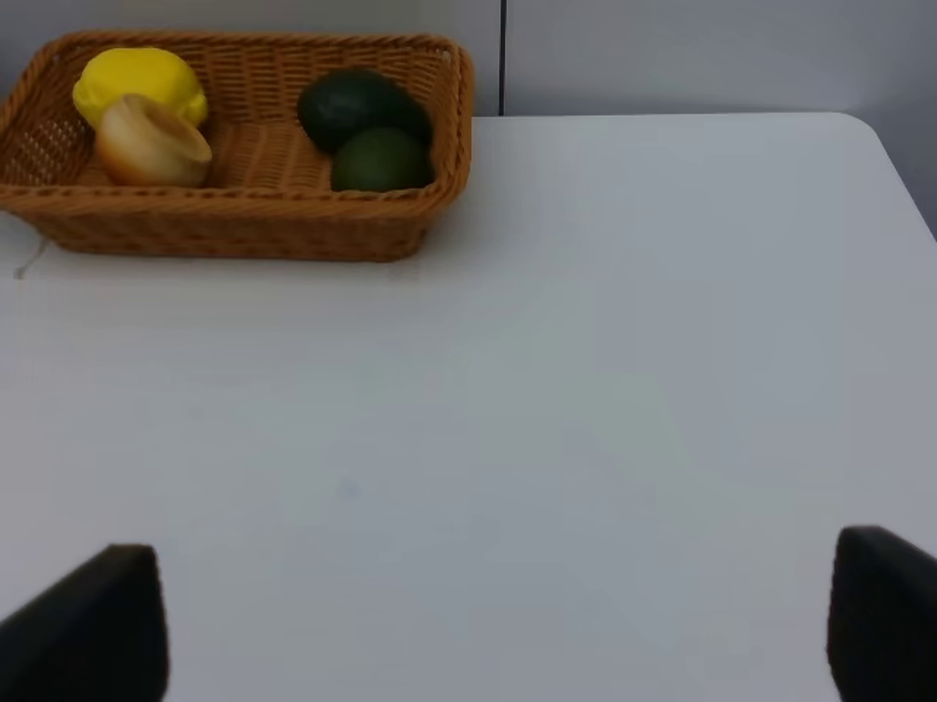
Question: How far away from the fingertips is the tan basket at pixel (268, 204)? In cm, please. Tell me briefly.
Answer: 41.5 cm, roughly.

